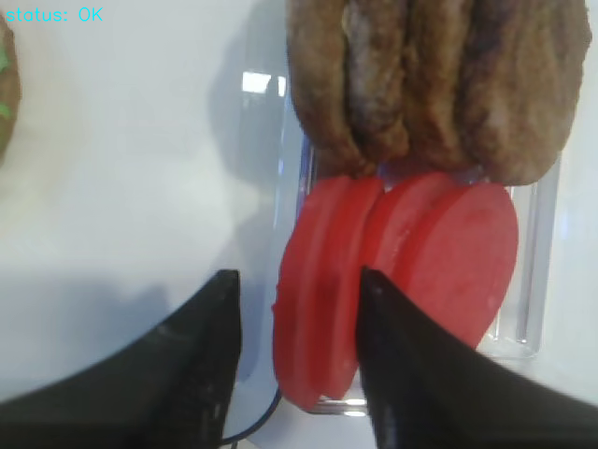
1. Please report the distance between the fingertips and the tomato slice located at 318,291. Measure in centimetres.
1.4 centimetres
